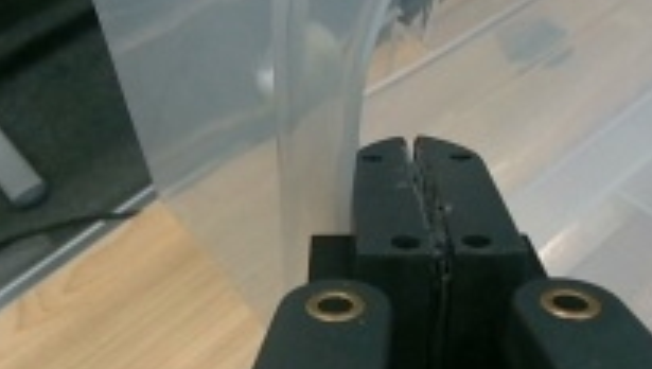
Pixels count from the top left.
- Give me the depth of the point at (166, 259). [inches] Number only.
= 15.0
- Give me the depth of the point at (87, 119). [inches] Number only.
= 58.9
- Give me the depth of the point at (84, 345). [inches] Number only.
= 13.8
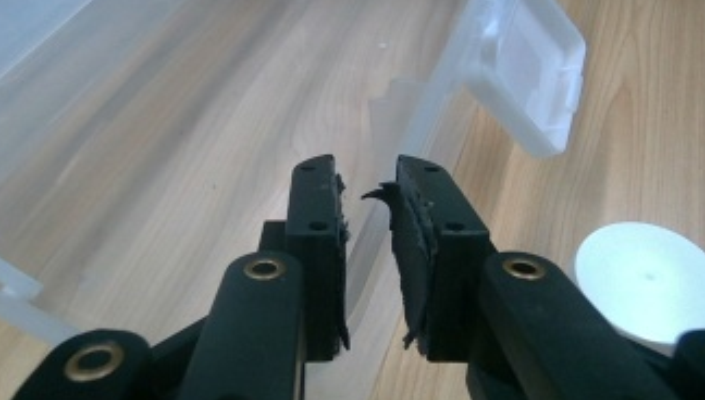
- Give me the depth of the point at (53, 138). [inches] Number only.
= 11.4
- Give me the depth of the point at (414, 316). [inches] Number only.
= 3.5
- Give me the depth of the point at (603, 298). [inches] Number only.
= 5.5
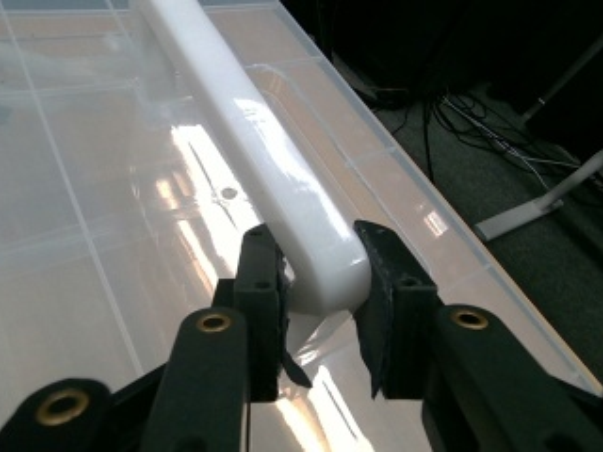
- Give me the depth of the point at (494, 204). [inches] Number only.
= 60.0
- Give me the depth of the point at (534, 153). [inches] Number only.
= 69.7
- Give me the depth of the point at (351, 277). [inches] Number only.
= 3.5
